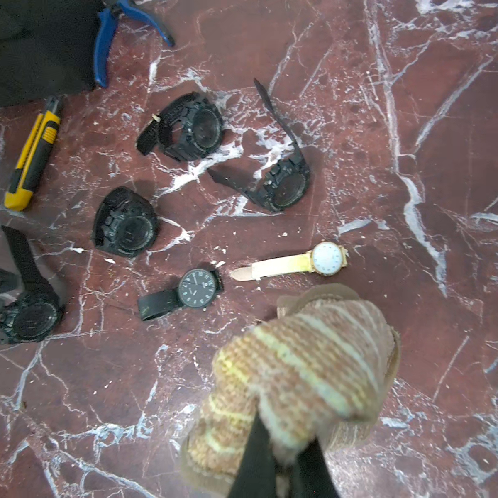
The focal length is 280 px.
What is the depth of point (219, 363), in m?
0.092
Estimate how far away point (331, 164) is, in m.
0.301
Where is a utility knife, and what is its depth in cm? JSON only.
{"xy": [33, 159], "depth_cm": 37.9}
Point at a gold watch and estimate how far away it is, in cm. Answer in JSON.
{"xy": [326, 257], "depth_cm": 27.1}
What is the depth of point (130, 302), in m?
0.322
